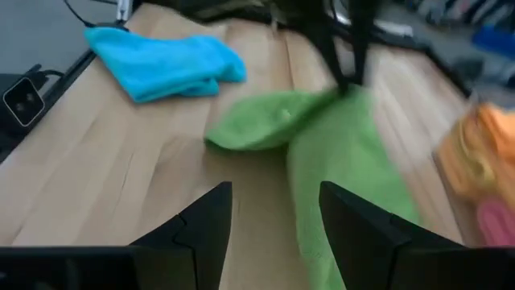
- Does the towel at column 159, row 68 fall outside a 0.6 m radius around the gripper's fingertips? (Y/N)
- N
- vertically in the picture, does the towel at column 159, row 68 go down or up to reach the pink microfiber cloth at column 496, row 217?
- Down
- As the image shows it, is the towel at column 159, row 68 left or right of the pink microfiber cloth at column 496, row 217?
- Left
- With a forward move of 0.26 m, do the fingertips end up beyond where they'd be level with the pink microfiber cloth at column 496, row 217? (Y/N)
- Y
